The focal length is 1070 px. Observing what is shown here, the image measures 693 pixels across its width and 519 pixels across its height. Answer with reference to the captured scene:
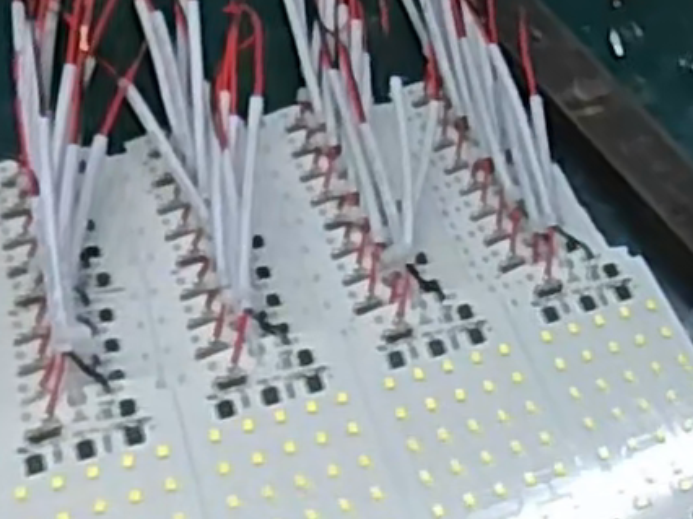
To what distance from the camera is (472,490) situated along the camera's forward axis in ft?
0.96

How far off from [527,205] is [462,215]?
0.02 metres

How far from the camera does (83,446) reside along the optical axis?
0.30 m

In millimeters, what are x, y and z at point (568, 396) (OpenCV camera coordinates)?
(65, 40, 310)

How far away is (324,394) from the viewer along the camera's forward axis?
0.31 metres

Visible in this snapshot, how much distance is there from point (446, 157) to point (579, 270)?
0.257 ft

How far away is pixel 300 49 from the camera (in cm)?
40.7

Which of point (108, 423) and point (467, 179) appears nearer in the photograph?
point (108, 423)

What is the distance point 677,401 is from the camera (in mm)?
308

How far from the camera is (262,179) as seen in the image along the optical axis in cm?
38.6

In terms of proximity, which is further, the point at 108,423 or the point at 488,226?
the point at 488,226

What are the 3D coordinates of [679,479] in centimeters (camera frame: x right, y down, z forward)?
(9.3, 6.1, 29.4)

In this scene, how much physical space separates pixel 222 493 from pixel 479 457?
0.07 meters

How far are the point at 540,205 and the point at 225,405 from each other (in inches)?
4.89

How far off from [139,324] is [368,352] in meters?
0.07

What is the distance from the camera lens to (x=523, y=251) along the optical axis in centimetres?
35.4

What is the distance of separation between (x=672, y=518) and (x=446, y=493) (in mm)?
62

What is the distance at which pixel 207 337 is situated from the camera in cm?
33.8

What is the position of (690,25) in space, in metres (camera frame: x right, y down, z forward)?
(0.146, -0.099, 0.433)

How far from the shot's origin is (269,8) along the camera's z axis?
1.361ft
